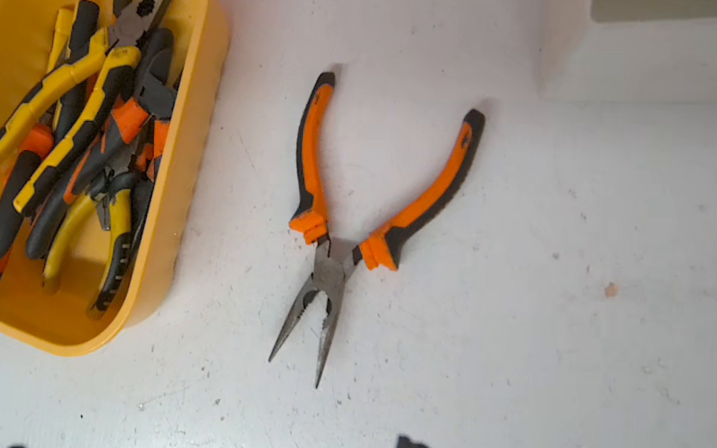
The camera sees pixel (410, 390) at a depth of 299 millimeters.
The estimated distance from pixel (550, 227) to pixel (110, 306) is 267 millimeters.
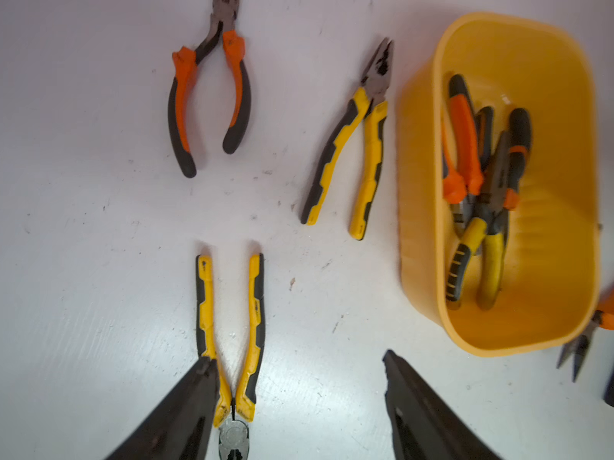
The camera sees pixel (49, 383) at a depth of 184 millimeters.
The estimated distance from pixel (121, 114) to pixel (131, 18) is 72 millimeters.
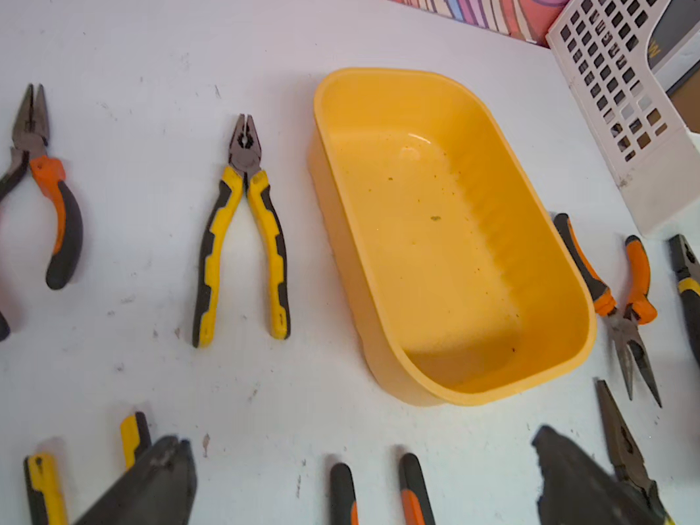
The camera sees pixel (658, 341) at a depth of 404 millimeters.
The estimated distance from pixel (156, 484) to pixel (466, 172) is 357 millimeters.
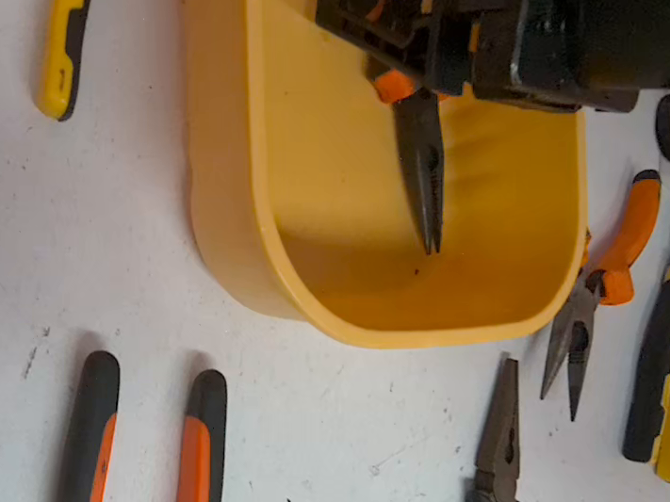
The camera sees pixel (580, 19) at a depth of 224 millimeters.
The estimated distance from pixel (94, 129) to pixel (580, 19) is 161 millimeters.
